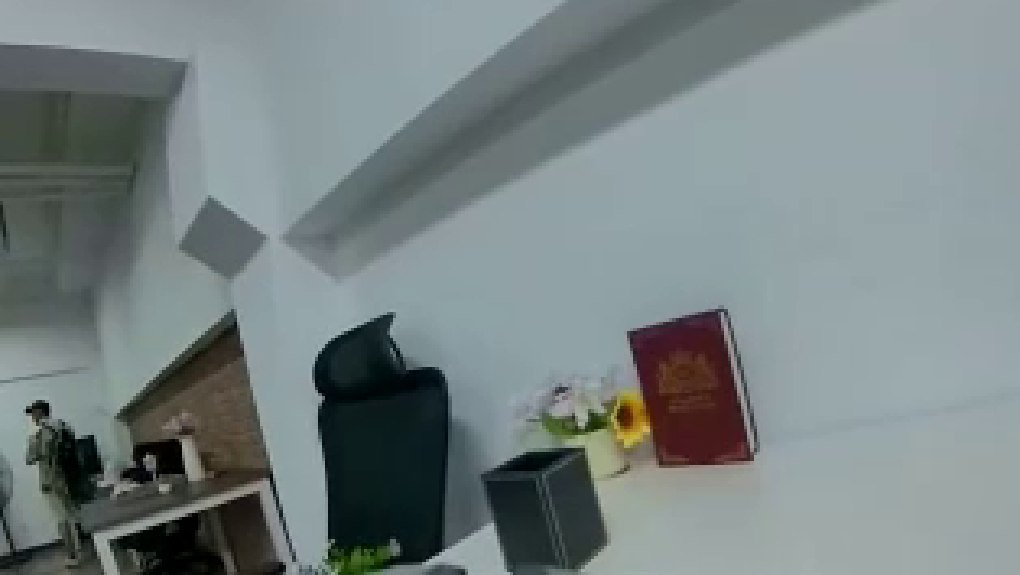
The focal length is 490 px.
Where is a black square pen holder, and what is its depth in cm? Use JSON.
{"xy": [544, 508], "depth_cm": 47.2}
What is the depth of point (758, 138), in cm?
65.7
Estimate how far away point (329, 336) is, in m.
1.38
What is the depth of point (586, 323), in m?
0.90
